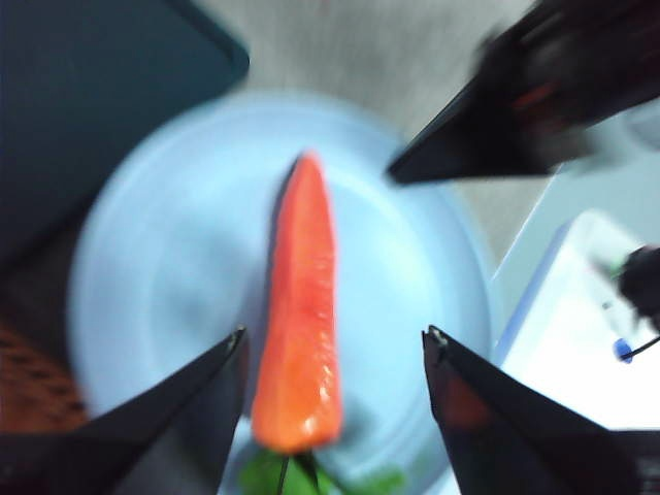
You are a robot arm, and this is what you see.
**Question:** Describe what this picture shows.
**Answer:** A blurry close-up shows a long orange-red object, like a carrot or pepper, on a pale blue plate with some green below it, with dark gripper fingers at the bottom and another dark pointed object reaching in from the upper right.

**Question:** How far off is the point @ (579, 341) from the hand's fingertips?
**Answer:** ~290 mm

**Question:** Tell the distance of the fingers tips to the point @ (299, 309).
**Answer:** ~86 mm

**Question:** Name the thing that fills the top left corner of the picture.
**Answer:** A dark, blurry object with a straight edge

**Question:** Is the gap between the fingertips and the plate @ (176, 267) smaller than 90 mm?
**Answer:** no

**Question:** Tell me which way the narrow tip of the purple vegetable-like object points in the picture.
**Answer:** It's orange-red, not purple; its tip points up.

